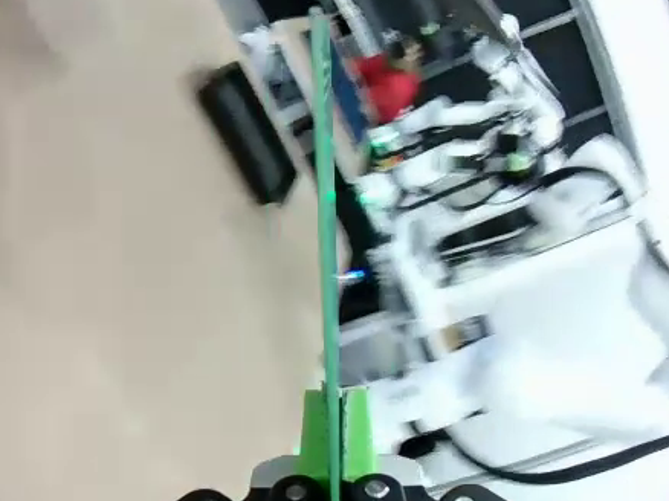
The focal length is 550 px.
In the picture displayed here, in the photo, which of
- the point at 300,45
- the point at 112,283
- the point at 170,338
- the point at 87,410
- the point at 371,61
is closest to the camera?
the point at 87,410

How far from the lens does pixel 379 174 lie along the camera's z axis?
1.981 m

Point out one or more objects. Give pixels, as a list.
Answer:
- PCB (324, 203)

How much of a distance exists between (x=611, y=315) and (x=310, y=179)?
3763 millimetres

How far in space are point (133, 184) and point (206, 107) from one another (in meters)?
0.228

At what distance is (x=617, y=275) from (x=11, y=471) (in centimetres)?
478.9

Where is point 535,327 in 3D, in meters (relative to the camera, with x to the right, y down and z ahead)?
(1.651, 0.626, 4.320)

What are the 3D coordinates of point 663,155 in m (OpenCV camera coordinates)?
(3.014, -0.904, 4.421)

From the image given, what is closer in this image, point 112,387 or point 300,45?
point 112,387

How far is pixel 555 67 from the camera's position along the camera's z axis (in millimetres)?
4480

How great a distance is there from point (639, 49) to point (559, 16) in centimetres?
75.0

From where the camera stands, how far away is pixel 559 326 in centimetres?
419.1

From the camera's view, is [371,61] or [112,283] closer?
[112,283]

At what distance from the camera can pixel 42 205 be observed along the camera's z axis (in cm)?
33.5

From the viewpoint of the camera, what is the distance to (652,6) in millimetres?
3811

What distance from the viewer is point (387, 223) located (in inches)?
78.41

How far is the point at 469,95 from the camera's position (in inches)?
177.27

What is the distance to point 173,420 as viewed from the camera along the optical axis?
381 mm
